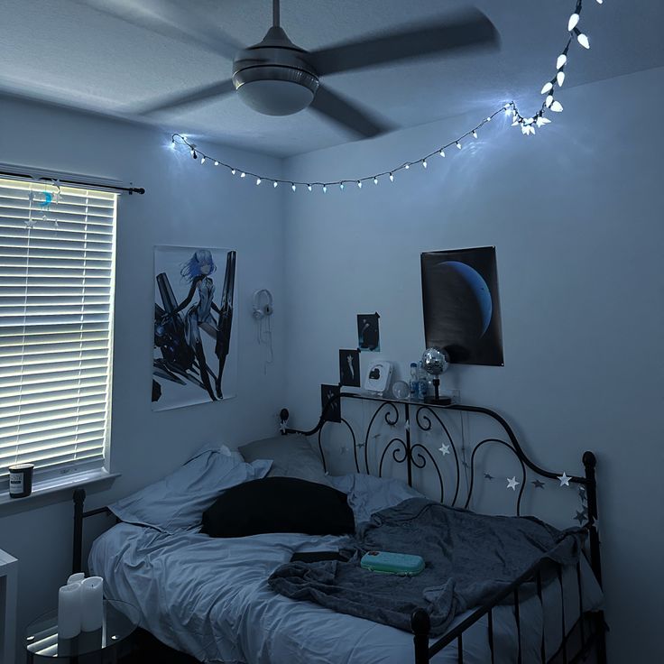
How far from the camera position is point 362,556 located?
2.33 meters

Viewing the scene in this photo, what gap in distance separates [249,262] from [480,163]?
168 cm

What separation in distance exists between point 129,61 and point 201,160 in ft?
3.79

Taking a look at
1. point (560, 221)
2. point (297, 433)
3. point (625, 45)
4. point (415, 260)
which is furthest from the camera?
point (297, 433)

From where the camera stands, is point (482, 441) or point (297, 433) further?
point (297, 433)

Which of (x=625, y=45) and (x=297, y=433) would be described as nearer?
(x=625, y=45)

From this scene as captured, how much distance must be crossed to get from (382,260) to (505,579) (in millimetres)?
1982

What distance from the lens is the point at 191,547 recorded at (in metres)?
2.46

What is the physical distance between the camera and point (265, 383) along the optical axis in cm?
379

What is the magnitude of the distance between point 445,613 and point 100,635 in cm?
135

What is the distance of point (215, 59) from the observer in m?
2.23

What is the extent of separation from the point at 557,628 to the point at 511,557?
0.29 meters

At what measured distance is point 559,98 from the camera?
265 centimetres

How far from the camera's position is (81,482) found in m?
2.73

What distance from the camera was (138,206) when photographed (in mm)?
3053

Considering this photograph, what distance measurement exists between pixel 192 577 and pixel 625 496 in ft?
6.59

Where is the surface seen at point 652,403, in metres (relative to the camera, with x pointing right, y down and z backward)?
(1.47, 0.33, -2.38)

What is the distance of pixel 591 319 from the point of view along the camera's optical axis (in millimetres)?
2545

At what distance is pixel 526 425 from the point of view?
274 centimetres

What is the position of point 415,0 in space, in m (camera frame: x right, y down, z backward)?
(0.29, -1.17, -1.83)

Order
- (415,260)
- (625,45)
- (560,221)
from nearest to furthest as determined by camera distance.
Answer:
(625,45) < (560,221) < (415,260)

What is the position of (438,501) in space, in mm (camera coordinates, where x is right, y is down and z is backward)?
(629, 1004, -3080)

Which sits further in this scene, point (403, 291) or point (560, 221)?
point (403, 291)
